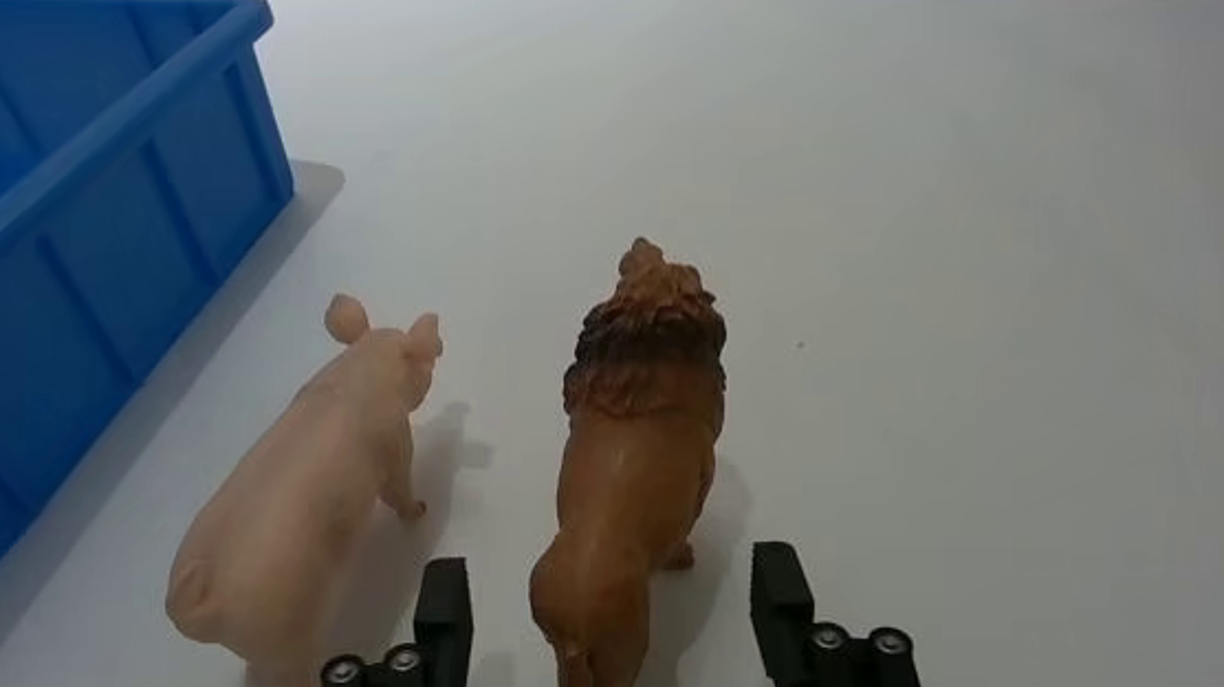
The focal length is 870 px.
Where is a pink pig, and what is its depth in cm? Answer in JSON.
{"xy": [260, 569], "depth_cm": 16.1}
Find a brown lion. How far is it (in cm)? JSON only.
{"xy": [646, 382], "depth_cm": 16.7}
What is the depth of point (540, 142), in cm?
34.6
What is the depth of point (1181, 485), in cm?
22.0
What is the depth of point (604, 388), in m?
0.168
